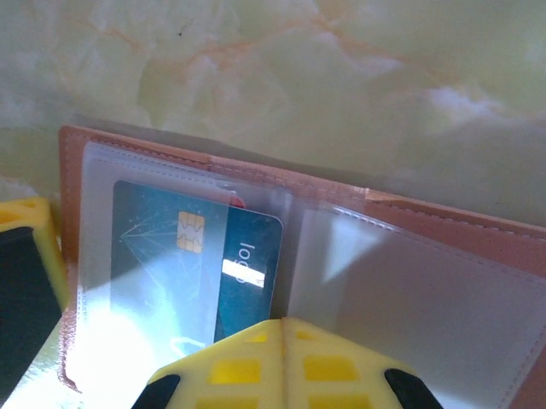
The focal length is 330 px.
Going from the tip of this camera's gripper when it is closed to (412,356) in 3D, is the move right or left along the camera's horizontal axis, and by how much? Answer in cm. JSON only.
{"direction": "right", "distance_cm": 3.5}

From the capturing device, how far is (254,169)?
0.308ft

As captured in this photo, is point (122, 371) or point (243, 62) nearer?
point (243, 62)

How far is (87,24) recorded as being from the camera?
0.349 feet

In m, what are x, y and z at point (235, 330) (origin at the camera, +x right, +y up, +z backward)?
(-0.013, -0.040, -0.105)

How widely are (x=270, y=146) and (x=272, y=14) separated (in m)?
0.034

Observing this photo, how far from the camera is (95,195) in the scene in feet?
0.374

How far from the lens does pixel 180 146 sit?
0.335ft

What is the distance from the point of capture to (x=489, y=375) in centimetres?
8.3

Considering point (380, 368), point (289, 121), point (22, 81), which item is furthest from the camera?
point (22, 81)

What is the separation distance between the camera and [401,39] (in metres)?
0.077

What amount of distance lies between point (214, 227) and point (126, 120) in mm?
46

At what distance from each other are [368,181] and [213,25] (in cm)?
6.1

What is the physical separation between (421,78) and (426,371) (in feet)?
0.247

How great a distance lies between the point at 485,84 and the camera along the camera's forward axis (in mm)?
73

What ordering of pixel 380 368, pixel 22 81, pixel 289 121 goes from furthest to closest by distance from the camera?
pixel 22 81, pixel 289 121, pixel 380 368

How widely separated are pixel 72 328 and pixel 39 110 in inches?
3.36

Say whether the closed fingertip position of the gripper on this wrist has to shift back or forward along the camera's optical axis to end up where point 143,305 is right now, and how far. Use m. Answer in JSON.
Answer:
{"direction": "forward", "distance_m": 0.023}

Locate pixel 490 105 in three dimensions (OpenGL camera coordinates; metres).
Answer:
(0.048, 0.022, -0.074)

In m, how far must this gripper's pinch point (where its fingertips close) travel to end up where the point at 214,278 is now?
0.027

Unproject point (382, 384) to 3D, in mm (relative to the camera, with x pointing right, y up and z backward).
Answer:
(19, -32, -59)

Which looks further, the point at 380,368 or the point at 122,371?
the point at 122,371

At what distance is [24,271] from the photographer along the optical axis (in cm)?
9.4

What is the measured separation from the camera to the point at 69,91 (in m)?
0.113

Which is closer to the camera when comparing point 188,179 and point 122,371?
point 188,179

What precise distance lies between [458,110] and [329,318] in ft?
0.207

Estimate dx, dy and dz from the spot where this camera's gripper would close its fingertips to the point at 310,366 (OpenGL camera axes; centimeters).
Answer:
(0.6, 0.2, 2.2)
